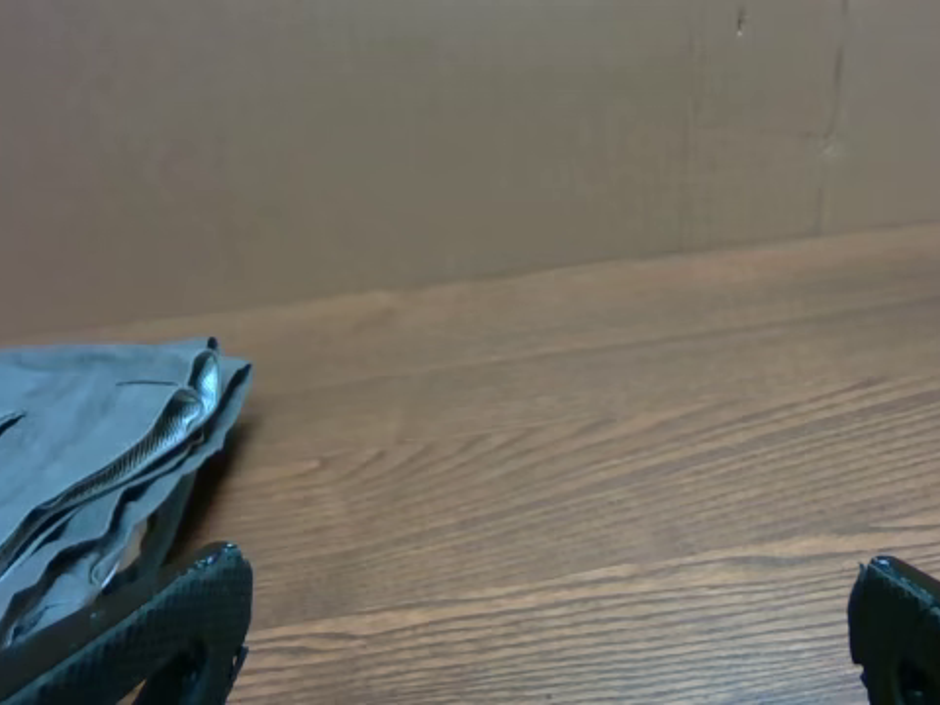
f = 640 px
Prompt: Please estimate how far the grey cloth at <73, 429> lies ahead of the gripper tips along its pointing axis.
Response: 18.5 cm

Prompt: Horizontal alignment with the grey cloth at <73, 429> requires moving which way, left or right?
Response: Left

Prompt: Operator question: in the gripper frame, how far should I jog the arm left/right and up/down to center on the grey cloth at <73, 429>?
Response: 23.2 cm to the left, 9.4 cm down

